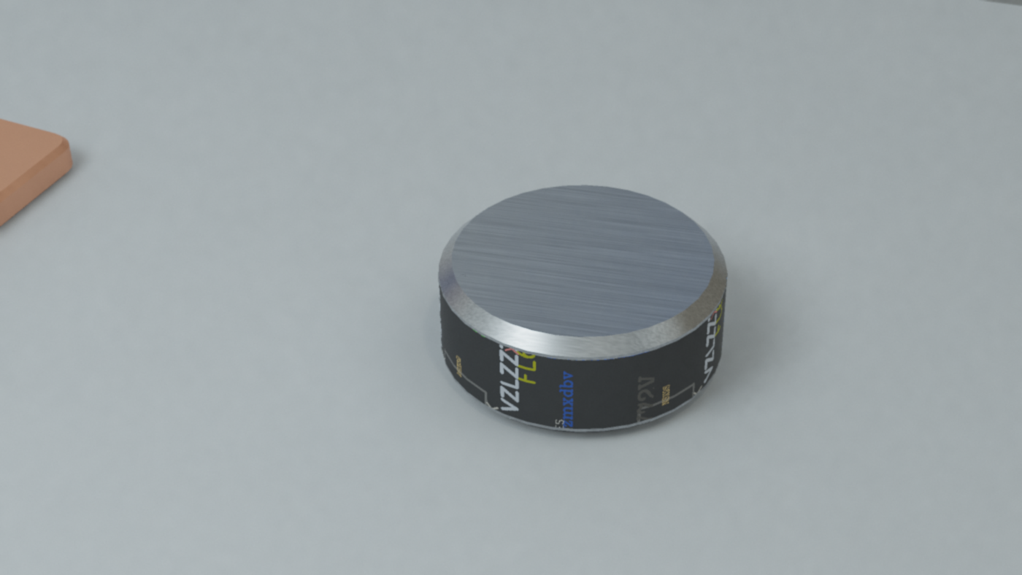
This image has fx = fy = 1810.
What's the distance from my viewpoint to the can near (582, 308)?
51.2 centimetres

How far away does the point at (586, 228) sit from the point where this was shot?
54.4 centimetres

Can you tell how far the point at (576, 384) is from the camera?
50.6 centimetres

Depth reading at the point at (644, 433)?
52.2 centimetres

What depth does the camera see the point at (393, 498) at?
50.1 centimetres

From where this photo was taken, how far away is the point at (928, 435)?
52.0 centimetres

